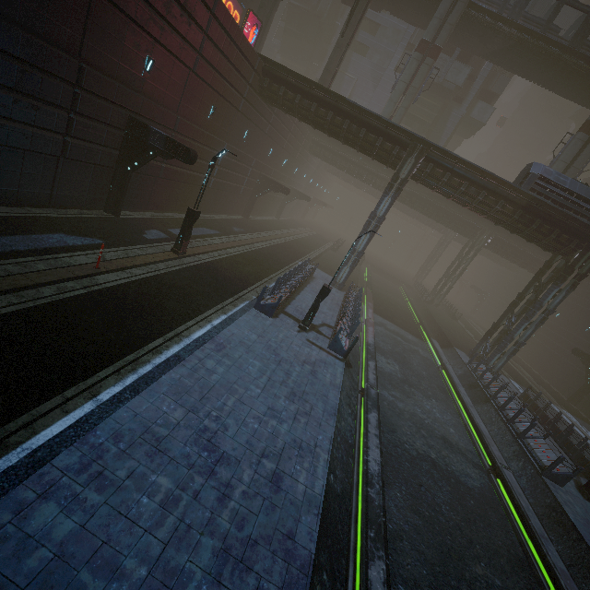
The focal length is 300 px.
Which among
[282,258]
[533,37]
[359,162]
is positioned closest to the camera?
[282,258]

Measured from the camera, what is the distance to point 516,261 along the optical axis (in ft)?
126

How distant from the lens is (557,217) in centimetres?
1930

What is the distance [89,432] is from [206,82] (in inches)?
750

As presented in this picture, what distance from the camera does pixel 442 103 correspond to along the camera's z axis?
39625 mm

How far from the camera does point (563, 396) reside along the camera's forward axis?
3067 centimetres

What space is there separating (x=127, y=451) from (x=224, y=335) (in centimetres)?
537

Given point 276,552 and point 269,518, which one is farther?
point 269,518

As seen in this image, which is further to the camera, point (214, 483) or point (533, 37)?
point (533, 37)

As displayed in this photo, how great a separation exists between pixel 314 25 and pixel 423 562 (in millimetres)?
66177

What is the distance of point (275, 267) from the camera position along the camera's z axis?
2144 cm

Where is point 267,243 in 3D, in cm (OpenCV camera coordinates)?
(-248, -466, 2689)

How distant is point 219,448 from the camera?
22.3 ft

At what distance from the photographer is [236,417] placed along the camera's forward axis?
7.83 metres

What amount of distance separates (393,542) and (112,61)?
1982 cm

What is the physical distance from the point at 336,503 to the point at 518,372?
31.3 m

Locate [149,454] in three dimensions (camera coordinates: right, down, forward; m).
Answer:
(-2.92, 3.22, 5.94)

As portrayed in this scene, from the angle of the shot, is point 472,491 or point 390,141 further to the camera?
point 390,141

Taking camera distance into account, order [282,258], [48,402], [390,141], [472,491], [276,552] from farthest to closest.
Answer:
[282,258], [390,141], [472,491], [48,402], [276,552]

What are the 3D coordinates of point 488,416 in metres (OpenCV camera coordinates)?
(11.58, 7.27, 17.69)

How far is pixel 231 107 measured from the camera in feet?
68.9

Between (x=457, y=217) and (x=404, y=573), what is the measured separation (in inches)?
1564

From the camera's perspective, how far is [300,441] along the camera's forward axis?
8.16 meters
